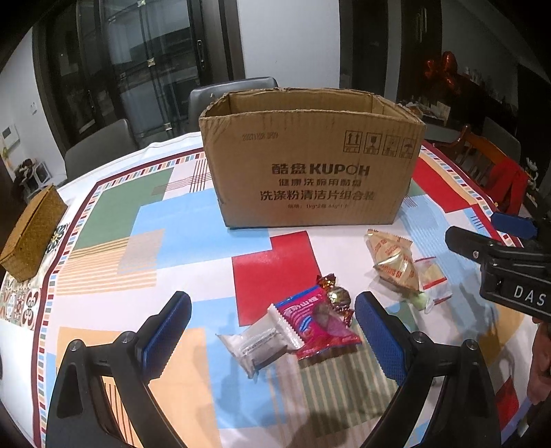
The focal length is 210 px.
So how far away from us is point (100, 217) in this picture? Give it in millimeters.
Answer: 340 millimeters
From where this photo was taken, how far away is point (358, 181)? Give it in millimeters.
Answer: 213 millimeters
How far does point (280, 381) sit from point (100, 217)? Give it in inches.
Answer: 18 inches
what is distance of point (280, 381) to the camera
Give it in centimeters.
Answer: 16 centimeters
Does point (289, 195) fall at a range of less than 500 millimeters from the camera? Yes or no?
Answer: Yes
